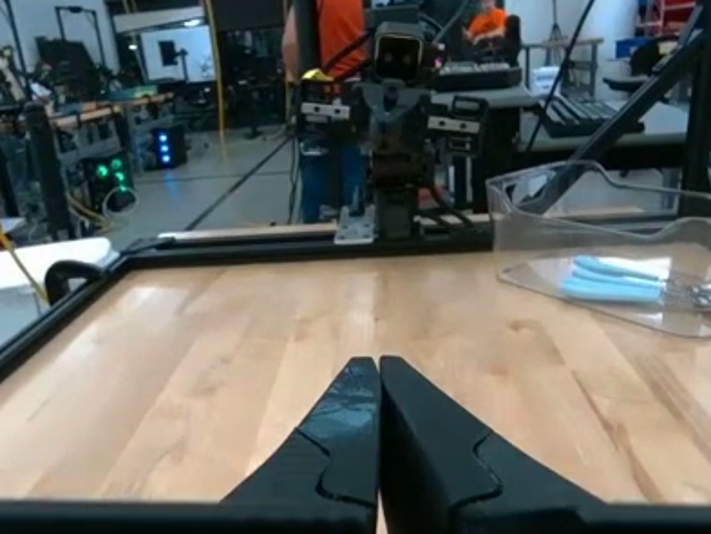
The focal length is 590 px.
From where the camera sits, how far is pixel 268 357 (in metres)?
0.521

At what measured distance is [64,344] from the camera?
57.6cm

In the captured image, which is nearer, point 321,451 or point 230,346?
point 321,451

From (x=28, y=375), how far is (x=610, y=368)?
1.662 feet

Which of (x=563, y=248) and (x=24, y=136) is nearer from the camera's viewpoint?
(x=563, y=248)

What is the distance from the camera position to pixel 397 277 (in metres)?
0.685

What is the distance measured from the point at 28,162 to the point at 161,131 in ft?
4.514

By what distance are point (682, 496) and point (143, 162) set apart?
16.223ft

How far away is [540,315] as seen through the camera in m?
0.563

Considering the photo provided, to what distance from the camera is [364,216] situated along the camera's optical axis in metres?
0.856

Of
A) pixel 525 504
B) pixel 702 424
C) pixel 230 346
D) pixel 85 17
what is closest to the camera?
pixel 525 504

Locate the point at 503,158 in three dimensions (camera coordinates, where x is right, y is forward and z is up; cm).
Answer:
(27.8, 113.5, 20.4)

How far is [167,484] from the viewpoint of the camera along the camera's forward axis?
1.205 ft

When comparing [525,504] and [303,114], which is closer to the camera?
[525,504]

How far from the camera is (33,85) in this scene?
365.1cm

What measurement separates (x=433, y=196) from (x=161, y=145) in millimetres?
4367

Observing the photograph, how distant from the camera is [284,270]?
743mm

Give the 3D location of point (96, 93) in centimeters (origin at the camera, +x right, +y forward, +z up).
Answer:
(-186.2, 413.2, 124.6)

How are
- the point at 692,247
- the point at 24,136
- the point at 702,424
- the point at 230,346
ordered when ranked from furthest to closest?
the point at 24,136
the point at 692,247
the point at 230,346
the point at 702,424

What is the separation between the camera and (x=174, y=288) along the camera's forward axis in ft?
2.327

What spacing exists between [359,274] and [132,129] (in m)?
4.439

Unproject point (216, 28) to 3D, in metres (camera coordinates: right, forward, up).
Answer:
(-1.110, 4.634, 1.886)

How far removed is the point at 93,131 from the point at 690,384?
13.557 feet
